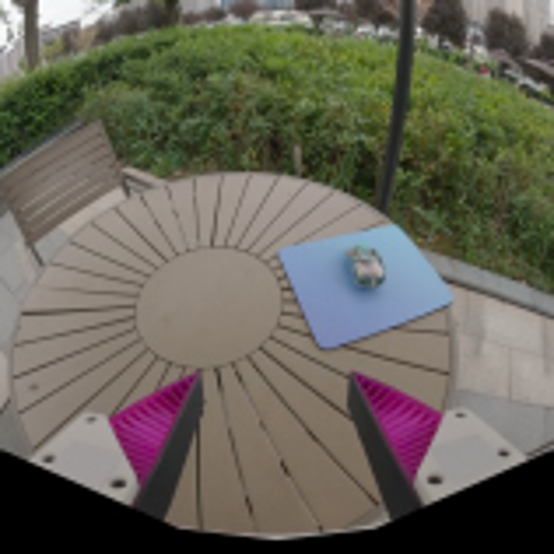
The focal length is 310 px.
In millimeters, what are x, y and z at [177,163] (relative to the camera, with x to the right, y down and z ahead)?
(-773, -871, 2165)

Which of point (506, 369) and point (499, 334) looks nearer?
point (506, 369)

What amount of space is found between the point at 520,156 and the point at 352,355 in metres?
1.872

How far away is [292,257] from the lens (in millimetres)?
541

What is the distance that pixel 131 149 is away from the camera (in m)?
2.175

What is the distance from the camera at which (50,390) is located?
13.90 inches

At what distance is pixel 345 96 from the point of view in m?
1.508

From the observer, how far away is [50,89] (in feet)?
6.907

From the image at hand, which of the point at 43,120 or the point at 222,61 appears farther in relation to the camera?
the point at 43,120

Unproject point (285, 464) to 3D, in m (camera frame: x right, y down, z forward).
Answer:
(0.010, 0.227, 0.320)

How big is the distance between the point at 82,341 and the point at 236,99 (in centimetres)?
190.9

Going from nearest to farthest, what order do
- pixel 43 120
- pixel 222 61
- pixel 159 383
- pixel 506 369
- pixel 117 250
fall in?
pixel 159 383, pixel 117 250, pixel 506 369, pixel 222 61, pixel 43 120

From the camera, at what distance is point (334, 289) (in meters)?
0.491

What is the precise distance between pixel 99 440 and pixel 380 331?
418 mm

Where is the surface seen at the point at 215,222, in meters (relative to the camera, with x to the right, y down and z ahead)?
(-0.127, -0.112, 0.621)

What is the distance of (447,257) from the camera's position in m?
1.642

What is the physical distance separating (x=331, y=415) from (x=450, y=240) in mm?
1657

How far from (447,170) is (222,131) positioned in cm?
147.7

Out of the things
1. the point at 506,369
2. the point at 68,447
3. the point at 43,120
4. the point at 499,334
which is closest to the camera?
the point at 68,447

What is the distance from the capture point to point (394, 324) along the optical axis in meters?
0.445

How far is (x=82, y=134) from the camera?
884 millimetres

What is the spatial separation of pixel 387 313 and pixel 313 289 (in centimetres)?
12.5

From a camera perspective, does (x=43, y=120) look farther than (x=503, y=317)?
Yes
